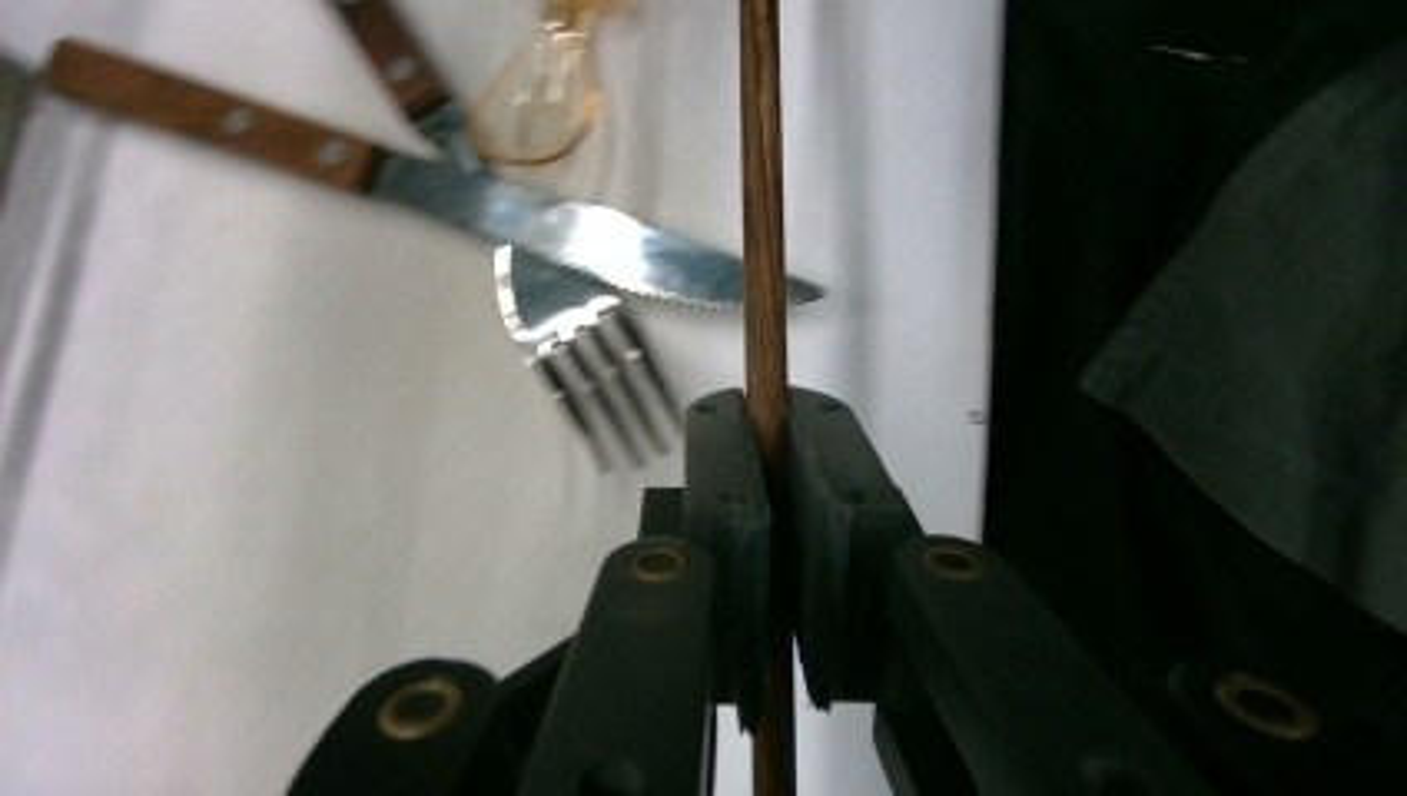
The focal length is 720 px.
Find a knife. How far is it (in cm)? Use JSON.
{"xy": [582, 237], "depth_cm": 16.0}
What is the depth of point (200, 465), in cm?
16.8
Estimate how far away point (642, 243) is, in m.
0.157
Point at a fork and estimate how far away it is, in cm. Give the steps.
Location: (572, 333)
Endpoints: (530, 254), (646, 463)
Apparent size = sqrt((646 - 530)^2 + (463 - 254)^2) = 239 px
Real size: about 5.5 cm
Distance from the camera = focal length * real size / apparent size = 720 * 5.5 / 239 = 16.6 cm
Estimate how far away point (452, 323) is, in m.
0.168
